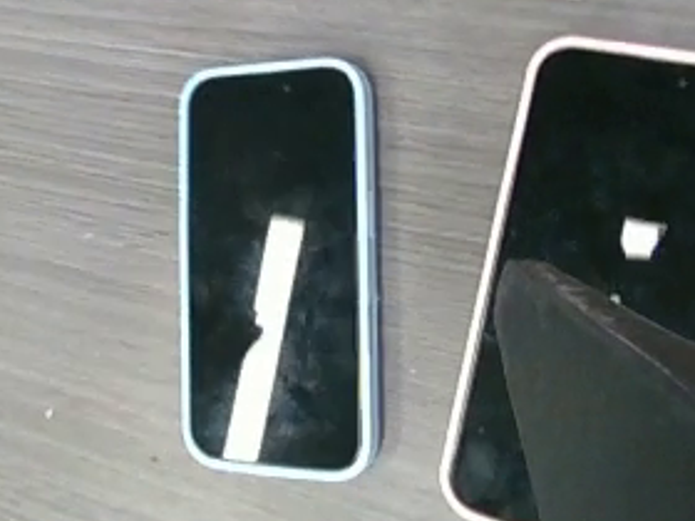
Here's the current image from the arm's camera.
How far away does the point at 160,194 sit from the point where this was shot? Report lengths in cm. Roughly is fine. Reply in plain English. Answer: The image puts the point at 160,194 at a depth of 39 cm.
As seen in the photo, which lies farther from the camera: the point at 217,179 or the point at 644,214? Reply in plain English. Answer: Of the point at 217,179 and the point at 644,214, the one with the larger depth is the point at 217,179.
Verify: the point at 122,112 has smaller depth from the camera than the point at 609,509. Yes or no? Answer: no
